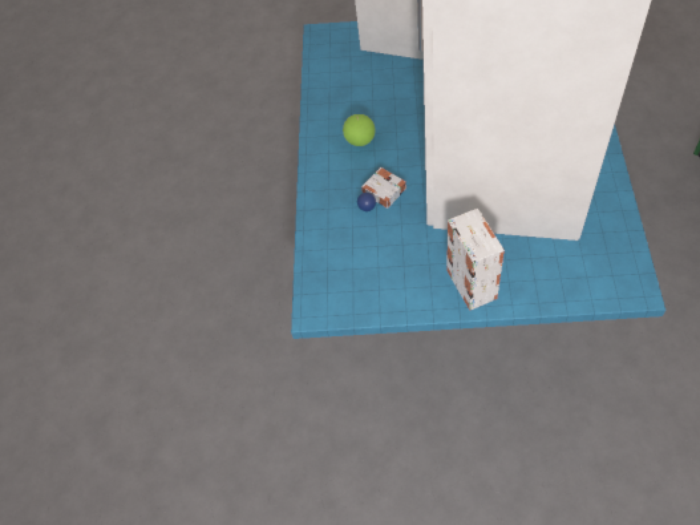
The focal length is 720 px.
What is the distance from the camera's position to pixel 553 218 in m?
1.37

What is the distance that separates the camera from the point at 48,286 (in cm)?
233.8

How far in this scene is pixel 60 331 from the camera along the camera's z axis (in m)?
2.25

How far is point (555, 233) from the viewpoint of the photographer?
1.41m

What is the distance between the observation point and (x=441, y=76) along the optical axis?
1.11 metres

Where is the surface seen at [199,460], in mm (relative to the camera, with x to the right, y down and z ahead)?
(-401, 531, 1989)

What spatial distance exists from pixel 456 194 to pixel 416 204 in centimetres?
15.7

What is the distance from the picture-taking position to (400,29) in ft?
5.46

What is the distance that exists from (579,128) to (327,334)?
23.39 inches

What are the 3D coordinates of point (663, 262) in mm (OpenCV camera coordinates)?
(962, 1, 2154)

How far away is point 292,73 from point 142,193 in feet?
2.36

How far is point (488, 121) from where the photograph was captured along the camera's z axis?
3.854 ft

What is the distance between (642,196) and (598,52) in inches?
55.54

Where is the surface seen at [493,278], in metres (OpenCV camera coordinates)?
(0.259, 0.029, 1.288)

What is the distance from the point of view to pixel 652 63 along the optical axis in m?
2.60

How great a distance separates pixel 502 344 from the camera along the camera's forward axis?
2.07 meters

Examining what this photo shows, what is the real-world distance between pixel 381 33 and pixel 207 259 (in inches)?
38.54

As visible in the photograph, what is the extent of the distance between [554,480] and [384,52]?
117.0cm
